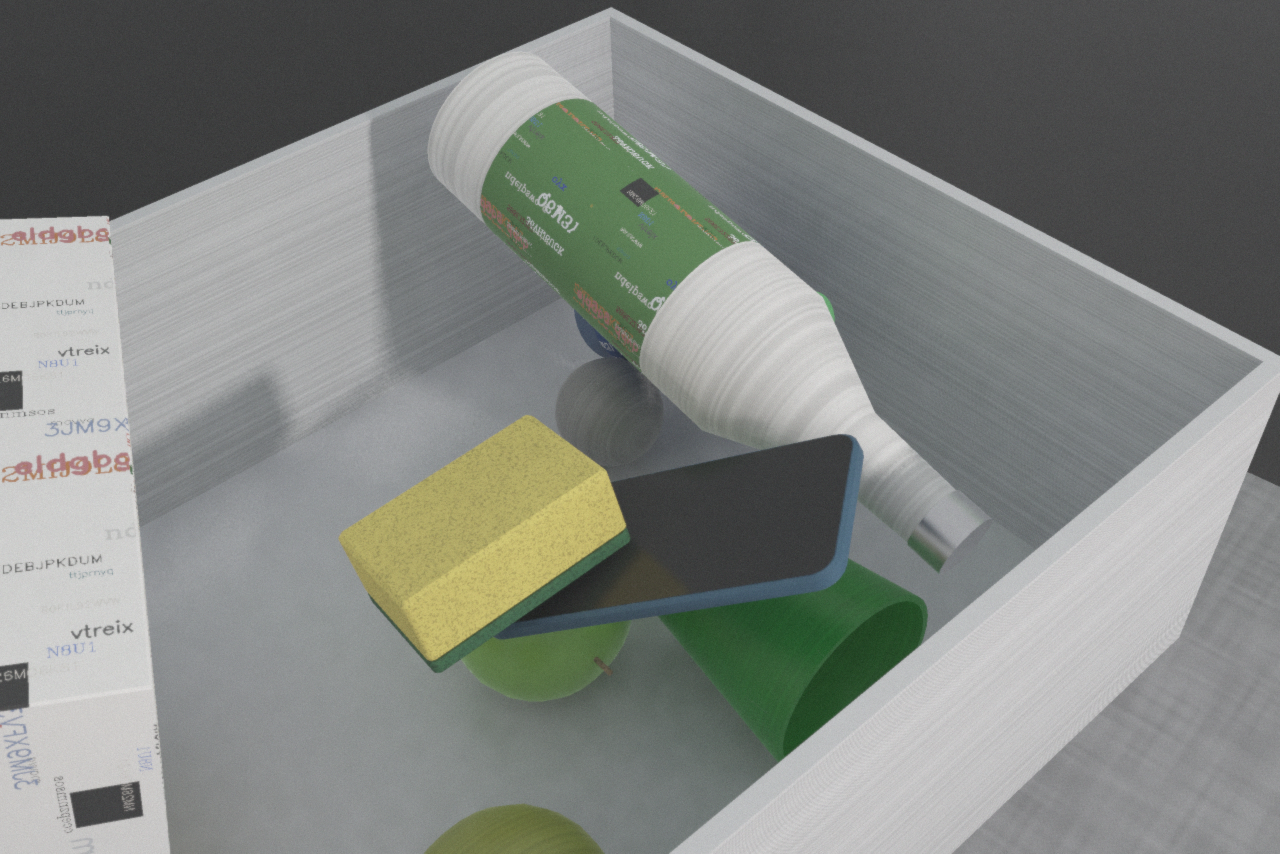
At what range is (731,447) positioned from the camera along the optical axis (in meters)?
0.724

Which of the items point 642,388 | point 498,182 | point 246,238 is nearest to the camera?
point 498,182

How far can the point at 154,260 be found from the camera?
617mm

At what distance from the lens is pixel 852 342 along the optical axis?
0.701 m

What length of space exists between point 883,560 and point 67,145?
1.917 meters

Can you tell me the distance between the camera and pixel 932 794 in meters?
0.491

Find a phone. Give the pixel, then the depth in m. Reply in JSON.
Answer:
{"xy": [718, 537], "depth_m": 0.501}

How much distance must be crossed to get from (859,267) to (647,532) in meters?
0.215

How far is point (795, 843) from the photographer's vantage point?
41.7cm

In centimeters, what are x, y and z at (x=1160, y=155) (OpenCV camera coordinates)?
(80.3, -41.9, 208.5)

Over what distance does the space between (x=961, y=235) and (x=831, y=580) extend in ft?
0.695

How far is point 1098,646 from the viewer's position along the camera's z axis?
54.0cm

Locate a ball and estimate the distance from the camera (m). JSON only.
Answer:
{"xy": [609, 411], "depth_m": 0.677}

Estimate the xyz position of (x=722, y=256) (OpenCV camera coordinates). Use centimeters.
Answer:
(3.4, -7.0, 55.8)

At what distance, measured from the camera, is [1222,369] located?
530 mm

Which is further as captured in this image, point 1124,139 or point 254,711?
point 1124,139

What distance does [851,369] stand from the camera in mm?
554

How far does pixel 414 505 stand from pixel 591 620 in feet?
0.265

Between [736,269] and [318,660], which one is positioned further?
[318,660]
